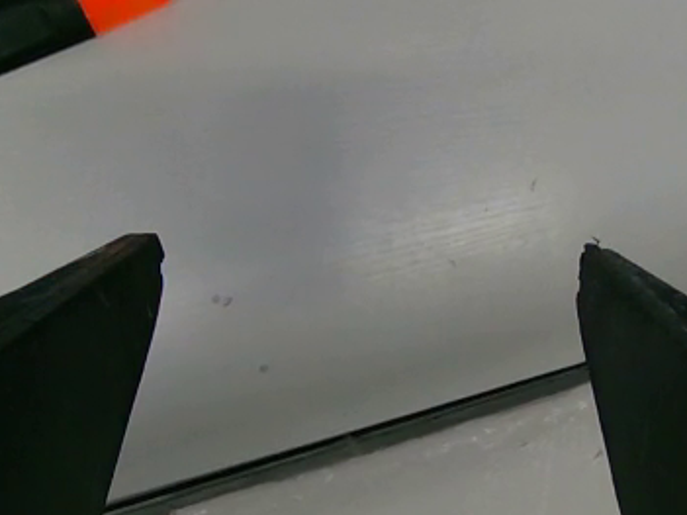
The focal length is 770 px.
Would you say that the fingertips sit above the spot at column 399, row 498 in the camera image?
yes

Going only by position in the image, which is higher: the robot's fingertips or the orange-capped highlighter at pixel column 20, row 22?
the orange-capped highlighter at pixel column 20, row 22

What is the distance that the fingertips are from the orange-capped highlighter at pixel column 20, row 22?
0.196m

